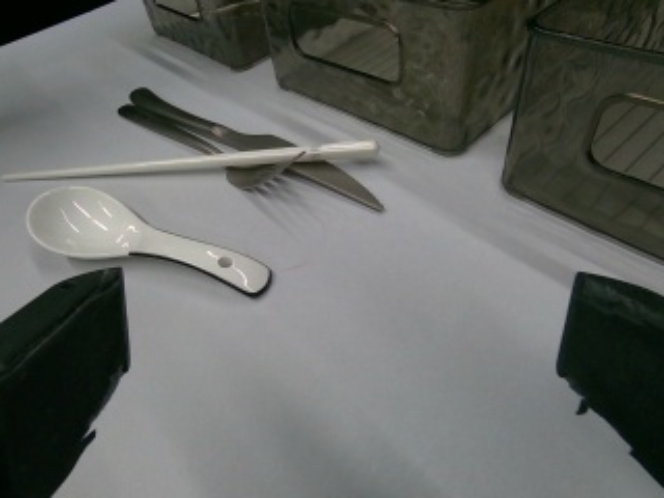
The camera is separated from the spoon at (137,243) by 215 mm.
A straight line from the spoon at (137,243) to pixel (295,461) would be 130 mm long.
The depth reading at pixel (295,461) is 146 mm.
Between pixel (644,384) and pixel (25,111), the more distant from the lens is pixel (25,111).
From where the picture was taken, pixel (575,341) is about 84 mm away.
